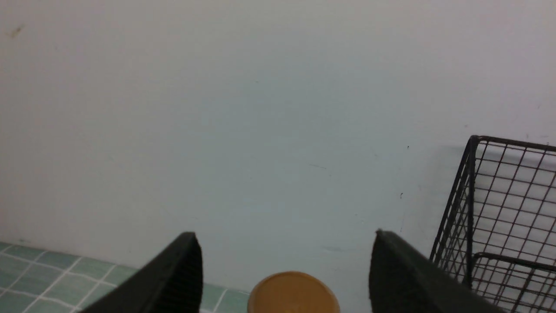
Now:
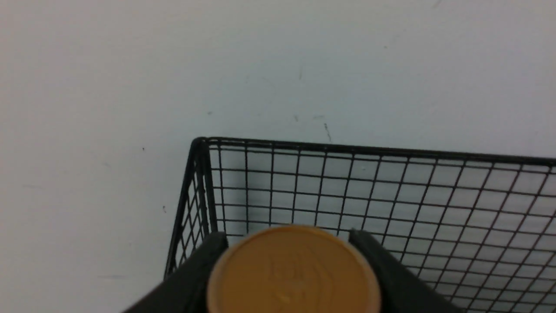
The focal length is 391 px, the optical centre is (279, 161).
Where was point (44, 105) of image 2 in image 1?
[348, 114]
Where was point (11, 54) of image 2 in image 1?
[344, 80]
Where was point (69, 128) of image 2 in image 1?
[357, 130]
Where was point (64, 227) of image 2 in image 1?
[317, 203]
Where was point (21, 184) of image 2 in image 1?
[303, 167]
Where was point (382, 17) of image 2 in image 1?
out of view
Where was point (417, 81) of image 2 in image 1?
out of view
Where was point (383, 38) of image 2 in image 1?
out of view
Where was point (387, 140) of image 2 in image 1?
out of view
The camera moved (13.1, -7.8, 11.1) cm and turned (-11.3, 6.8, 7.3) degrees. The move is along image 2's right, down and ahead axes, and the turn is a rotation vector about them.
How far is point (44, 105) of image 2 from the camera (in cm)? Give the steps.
Same point in image 1: (348, 114)
Lens distortion: small
With the camera's turn undone = (348, 114) rotated by (11.3, -6.8, -7.3) degrees = (291, 28)
Shift in x = 291 − 44 = 247 px
Pixels from centre = 291 − 279 = 12 px
Depth = (focal length × move right − pixels from centre × move ahead) ÷ shift = (391 × 13.1 − 12 × 11.1) ÷ 247 = (5122.1 − 133.2) ÷ 247 = 4988.9 ÷ 247 = 20.2 cm
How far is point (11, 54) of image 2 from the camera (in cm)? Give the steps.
Same point in image 1: (344, 80)
Lens distortion: small
With the camera's turn undone = (344, 80) rotated by (11.3, -6.8, -7.3) degrees = (283, -9)
Shift in x = 283 − 11 = 272 px
Pixels from centre = 283 − 279 = 4 px
Depth = (focal length × move right − pixels from centre × move ahead) ÷ shift = (391 × 13.1 − 4 × 11.1) ÷ 272 = (5122.1 − 44.4) ÷ 272 = 5077.7 ÷ 272 = 18.7 cm
